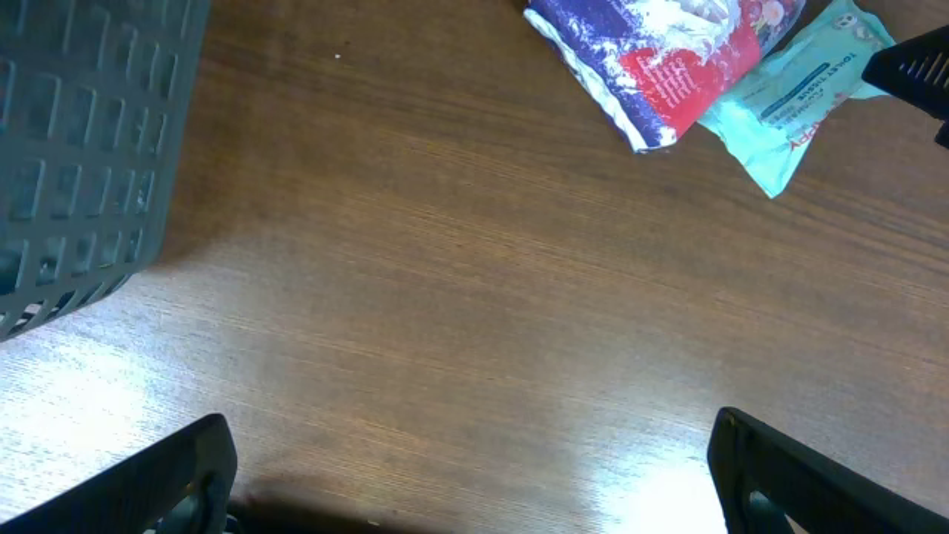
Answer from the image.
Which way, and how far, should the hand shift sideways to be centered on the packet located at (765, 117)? Right: 19.4 cm
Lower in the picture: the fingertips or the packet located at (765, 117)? The fingertips
